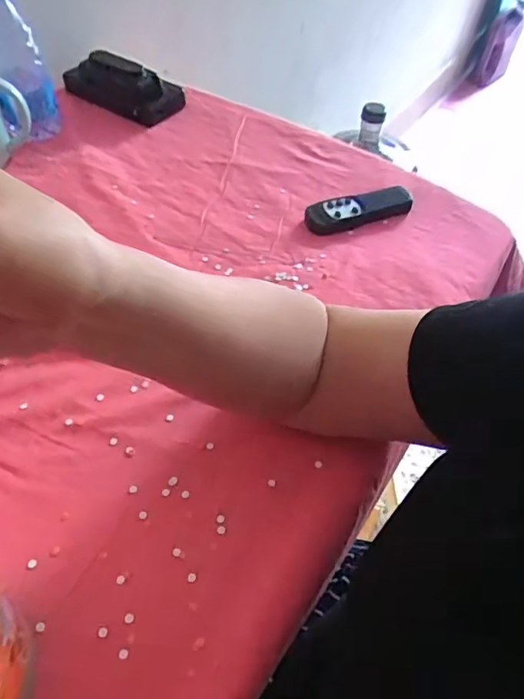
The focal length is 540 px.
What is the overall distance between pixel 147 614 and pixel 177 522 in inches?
2.26

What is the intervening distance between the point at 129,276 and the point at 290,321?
0.134m

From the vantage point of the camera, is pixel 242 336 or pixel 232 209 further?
pixel 232 209

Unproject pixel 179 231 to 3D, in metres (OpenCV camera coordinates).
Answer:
(-0.083, -0.119, 0.541)

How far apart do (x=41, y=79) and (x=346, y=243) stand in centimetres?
40.2

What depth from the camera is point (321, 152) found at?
2.117 ft

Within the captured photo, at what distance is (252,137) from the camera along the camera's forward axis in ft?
2.161

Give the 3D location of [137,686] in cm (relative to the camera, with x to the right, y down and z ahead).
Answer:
(-7.0, 18.9, 30.1)

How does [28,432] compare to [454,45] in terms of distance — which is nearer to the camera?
[28,432]

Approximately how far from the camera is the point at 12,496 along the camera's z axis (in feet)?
1.211

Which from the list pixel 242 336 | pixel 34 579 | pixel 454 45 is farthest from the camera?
pixel 454 45

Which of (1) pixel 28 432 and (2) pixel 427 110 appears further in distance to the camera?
(2) pixel 427 110

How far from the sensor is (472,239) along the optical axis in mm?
554

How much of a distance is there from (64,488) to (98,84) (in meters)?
0.543

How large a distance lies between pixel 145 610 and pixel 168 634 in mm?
20

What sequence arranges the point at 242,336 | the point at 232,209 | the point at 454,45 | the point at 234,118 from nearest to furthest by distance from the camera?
the point at 242,336 < the point at 232,209 < the point at 234,118 < the point at 454,45

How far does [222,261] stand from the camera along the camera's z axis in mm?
513

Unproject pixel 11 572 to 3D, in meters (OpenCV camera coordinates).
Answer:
(-0.156, 0.140, 0.335)

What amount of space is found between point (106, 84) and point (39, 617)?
61.8cm

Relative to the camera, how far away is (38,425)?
0.398 metres

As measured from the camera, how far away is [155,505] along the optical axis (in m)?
0.365

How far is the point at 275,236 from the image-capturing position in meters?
0.541

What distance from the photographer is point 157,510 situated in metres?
0.363
